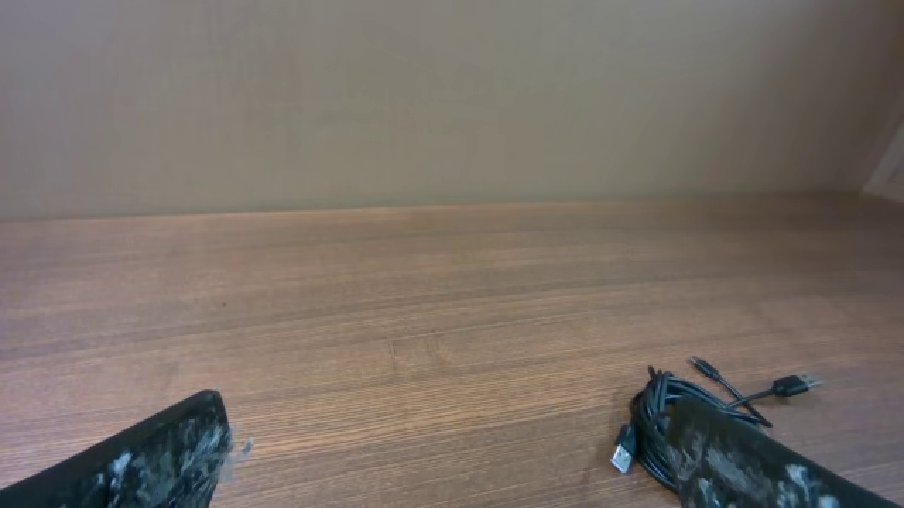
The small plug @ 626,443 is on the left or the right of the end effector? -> That's right.
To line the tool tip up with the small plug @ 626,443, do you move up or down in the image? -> Looks like down.
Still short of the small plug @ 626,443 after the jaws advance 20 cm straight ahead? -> No
